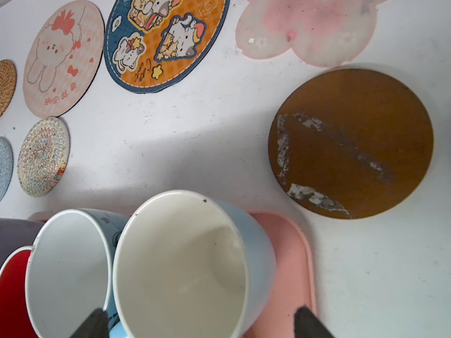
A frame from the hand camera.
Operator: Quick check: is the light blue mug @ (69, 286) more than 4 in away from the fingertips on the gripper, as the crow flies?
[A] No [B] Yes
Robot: B
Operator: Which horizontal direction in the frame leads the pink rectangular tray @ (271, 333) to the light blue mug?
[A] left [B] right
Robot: A
